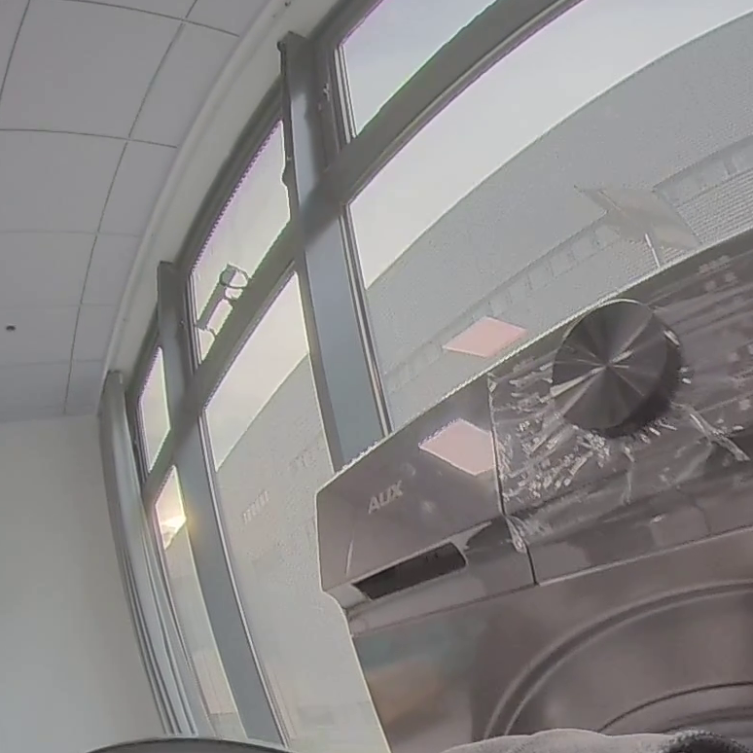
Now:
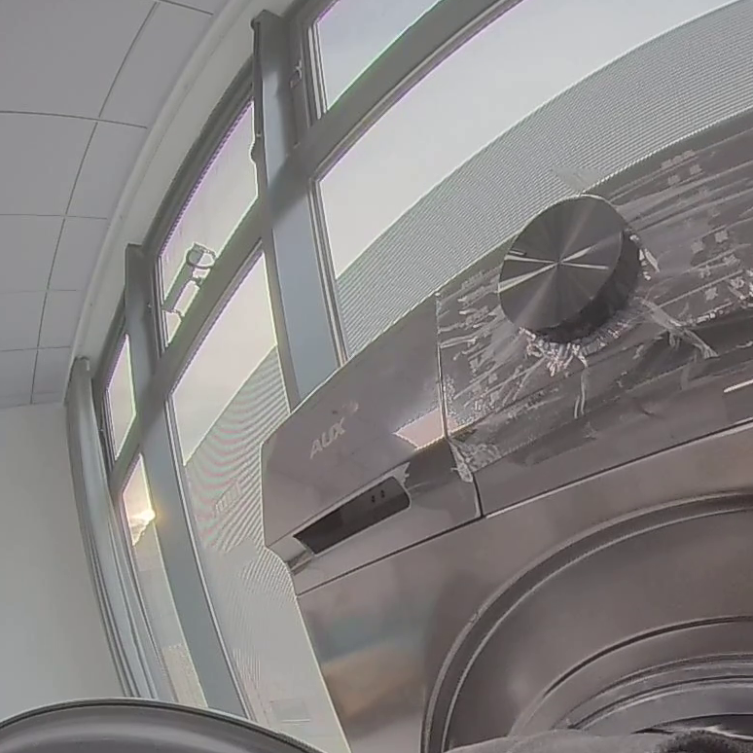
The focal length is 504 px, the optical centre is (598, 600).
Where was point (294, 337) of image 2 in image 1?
[326, 349]
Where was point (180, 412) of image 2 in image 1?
[213, 424]
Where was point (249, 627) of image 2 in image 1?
[281, 638]
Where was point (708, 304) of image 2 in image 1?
[742, 414]
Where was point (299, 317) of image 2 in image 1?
[330, 332]
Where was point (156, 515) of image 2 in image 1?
[187, 522]
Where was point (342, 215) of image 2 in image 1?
[371, 230]
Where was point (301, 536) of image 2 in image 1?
[359, 585]
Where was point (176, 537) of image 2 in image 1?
[209, 546]
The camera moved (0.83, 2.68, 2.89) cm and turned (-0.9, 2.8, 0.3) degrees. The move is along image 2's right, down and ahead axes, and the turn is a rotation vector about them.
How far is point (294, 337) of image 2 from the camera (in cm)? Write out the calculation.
In image 1: (326, 349)
Lens distortion: too large to triangulate
Depth by eye ≈ 110.4 cm
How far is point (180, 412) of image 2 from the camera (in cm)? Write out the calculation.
In image 1: (213, 424)
Lens distortion: too large to triangulate
Depth by eye ≈ 185.9 cm
